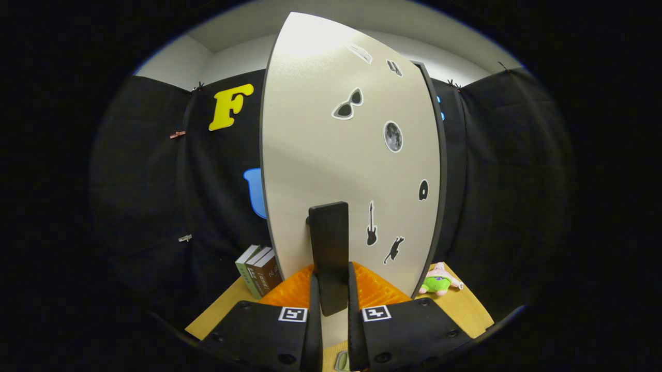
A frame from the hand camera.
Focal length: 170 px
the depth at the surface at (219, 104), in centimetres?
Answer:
62.1 centimetres.
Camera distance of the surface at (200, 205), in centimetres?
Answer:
71.1 centimetres.
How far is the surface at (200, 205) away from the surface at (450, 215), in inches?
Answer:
55.9 inches.
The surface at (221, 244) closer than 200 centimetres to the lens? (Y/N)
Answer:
Y.
